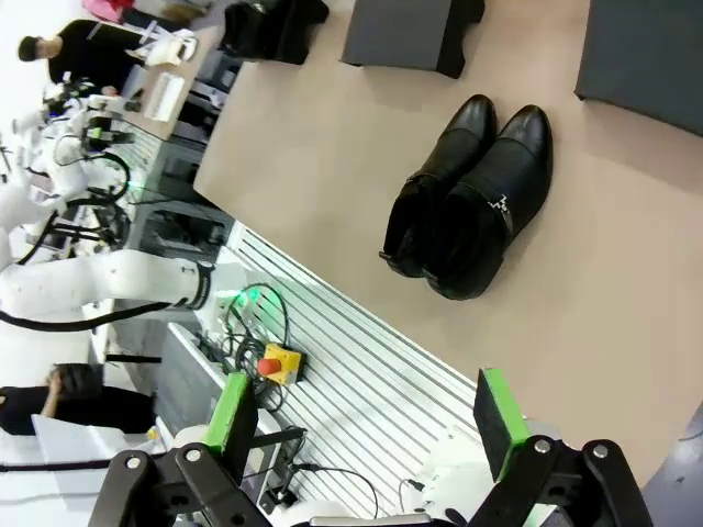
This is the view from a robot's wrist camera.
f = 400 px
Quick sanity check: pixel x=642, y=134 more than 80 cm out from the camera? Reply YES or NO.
NO.
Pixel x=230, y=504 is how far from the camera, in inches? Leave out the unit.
3
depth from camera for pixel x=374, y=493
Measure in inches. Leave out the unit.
28
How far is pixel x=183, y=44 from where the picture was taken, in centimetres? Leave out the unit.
174
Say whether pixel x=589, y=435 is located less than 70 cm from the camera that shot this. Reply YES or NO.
YES.
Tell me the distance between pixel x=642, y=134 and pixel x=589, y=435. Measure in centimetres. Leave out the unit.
37
